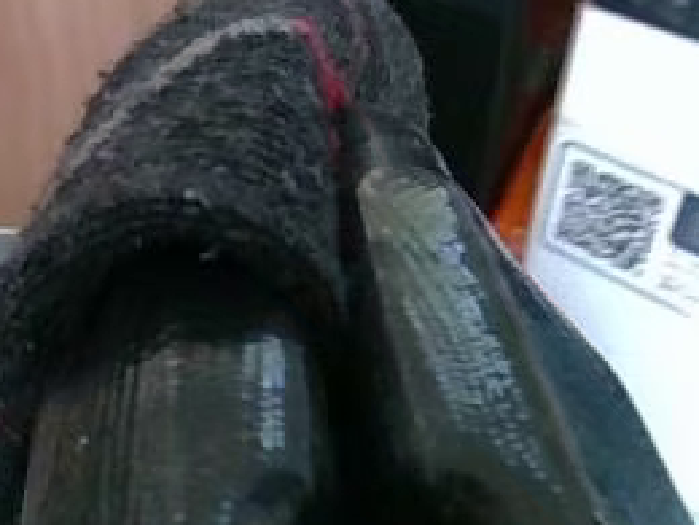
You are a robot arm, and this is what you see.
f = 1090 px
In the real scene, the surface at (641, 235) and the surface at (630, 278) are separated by 17 millimeters, point to point.
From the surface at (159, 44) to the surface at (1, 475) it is 32 millimeters.
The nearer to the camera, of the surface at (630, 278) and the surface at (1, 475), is the surface at (1, 475).
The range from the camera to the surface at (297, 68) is 73 millimeters.
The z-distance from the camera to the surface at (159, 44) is 78 millimeters.
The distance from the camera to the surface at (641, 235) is 359 millimeters.
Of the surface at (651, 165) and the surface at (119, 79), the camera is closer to the surface at (119, 79).
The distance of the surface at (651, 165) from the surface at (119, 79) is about 293 millimeters.
